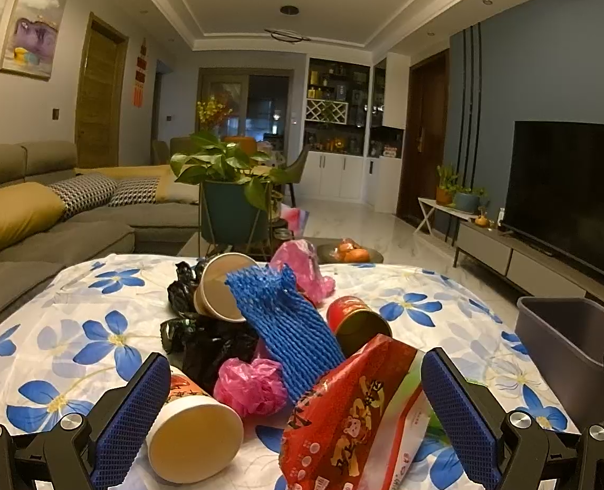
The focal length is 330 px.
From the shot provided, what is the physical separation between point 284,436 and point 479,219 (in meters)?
2.513

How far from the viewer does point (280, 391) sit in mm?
247

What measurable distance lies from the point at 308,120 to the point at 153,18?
2.871 meters

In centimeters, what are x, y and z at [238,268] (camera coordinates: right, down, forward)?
(-6.7, 2.4, 33.6)

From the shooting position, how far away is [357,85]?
4707 mm

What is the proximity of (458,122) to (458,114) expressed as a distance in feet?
0.307

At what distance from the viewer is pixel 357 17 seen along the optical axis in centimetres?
330.6

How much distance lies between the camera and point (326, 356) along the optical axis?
286mm

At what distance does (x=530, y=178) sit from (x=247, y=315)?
2.296 m

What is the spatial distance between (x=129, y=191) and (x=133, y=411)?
7.475 feet

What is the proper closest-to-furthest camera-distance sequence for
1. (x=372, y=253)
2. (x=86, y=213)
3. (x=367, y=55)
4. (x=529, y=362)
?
1. (x=529, y=362)
2. (x=372, y=253)
3. (x=86, y=213)
4. (x=367, y=55)

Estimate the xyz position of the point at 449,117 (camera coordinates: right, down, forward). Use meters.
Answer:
(1.637, -1.444, 3.125)

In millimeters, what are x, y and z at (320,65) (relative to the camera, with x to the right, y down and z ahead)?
(310, -2918, 4617)

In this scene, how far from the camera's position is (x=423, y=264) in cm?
243.7

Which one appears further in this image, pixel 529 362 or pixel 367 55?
pixel 367 55

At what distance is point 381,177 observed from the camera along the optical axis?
463.1 centimetres

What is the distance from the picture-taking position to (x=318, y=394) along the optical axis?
0.202 metres

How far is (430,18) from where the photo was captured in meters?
2.610

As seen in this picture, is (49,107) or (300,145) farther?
(300,145)

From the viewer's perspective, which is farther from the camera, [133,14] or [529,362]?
[133,14]

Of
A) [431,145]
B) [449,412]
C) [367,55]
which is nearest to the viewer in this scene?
[449,412]

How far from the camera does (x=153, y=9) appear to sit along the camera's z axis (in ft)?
8.469

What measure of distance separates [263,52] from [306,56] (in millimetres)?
684
